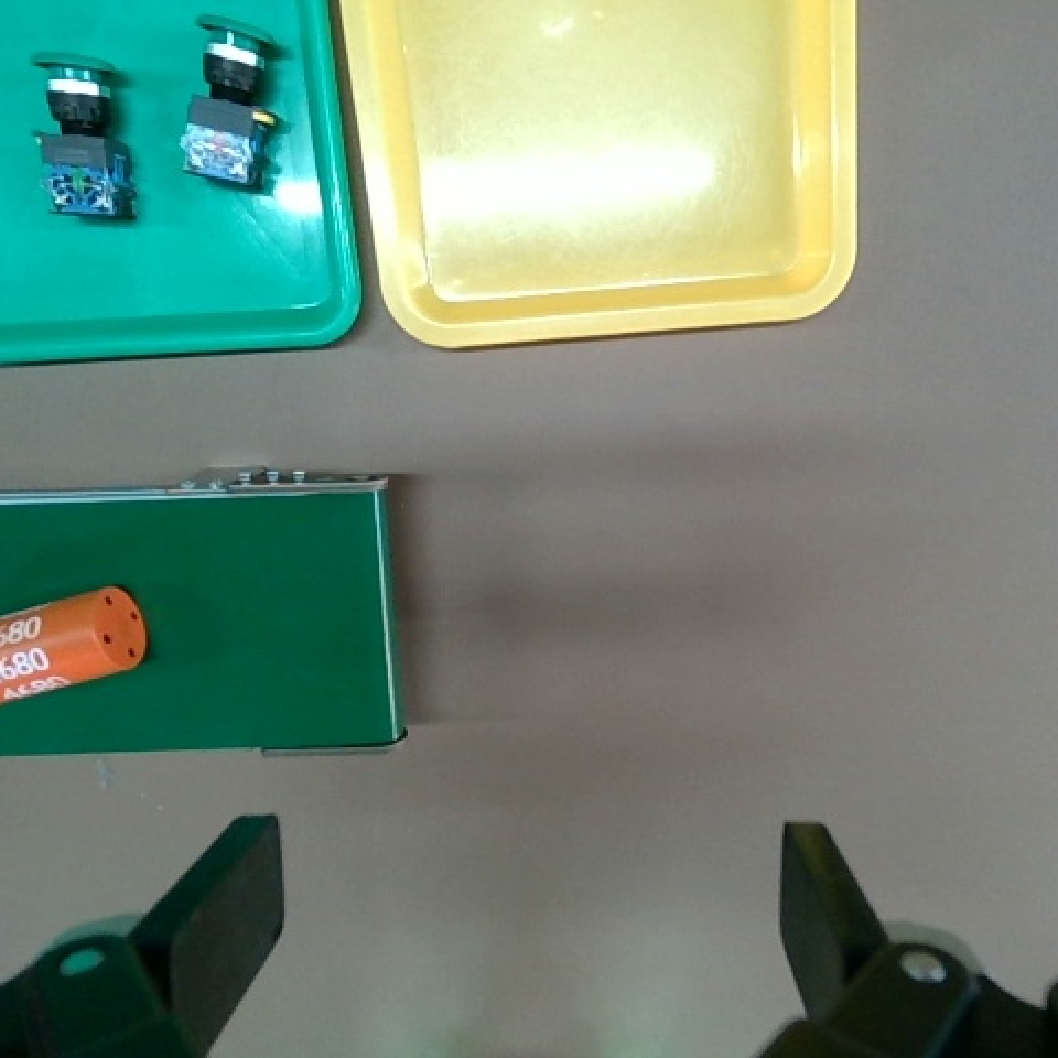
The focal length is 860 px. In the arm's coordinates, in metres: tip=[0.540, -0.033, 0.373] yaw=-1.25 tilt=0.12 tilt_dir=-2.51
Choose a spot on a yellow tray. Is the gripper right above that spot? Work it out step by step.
Yellow tray: pixel (594, 166)
Going straight down, the gripper lands at: (550, 491)
Offset right in the image ≈ 0.030 m
Offset up in the image ≈ 0.187 m
Image right, in the arm's axes = (cos(yaw), sin(yaw)) = (cos(-1.25), sin(-1.25)) = (0.315, -0.949)
Image up, in the arm's axes = (-sin(yaw), cos(yaw)) = (0.949, 0.315)
Move = offset right × image right + offset up × image up = 0.030 × (0.315, -0.949) + 0.187 × (0.949, 0.315) = (0.187, 0.030) m
New position = tip + move = (0.540, -0.033) + (0.187, 0.030) = (0.727, -0.003) m
Length of the move = √(0.187² + 0.030²) = 0.189 m
Lined up (within 0.02 m)? 0.189 ≥ 0.02, so no
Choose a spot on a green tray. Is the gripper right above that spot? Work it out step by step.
Green tray: pixel (261, 583)
Going straight down, the gripper lands at: (550, 491)
Offset right in the image ≈ -0.159 m
Offset up in the image ≈ -0.036 m
Image right, in the arm's axes = (cos(yaw), sin(yaw)) = (cos(-1.25), sin(-1.25)) = (0.315, -0.949)
Image up, in the arm's axes = (-sin(yaw), cos(yaw)) = (0.949, 0.315)
Move = offset right × image right + offset up × image up = -0.159 × (0.315, -0.949) + (-0.036) × (0.949, 0.315) = (-0.084, 0.140) m
New position = tip + move = (0.540, -0.033) + (-0.084, 0.140) = (0.456, 0.107) m
Length of the move = √((-0.084)² + 0.140²) = 0.163 m
Lined up (within 0.02 m)? 0.163 ≥ 0.02, so no
